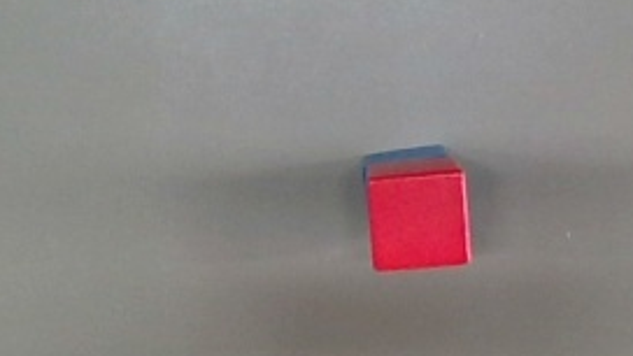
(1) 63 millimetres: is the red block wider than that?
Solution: No
